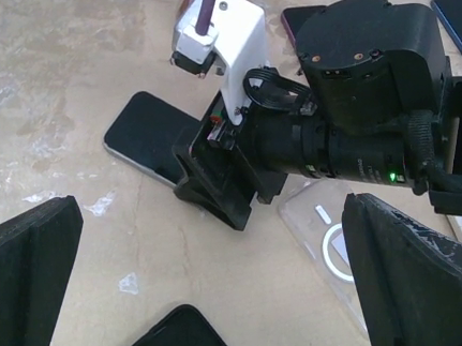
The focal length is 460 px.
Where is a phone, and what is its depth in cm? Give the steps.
Location: (149, 124)
Edge pixels: (137, 167), (171, 106)
Size in pixels = sqrt((171 - 137)**2 + (167 - 106)**2) = 70 px
True size ~ 6.8 cm
Distance = focal length * true size / size in pixels = 460 * 6.8 / 70 = 44.7 cm
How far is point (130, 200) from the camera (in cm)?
39.8
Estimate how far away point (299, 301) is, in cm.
39.8
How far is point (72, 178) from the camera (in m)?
0.394
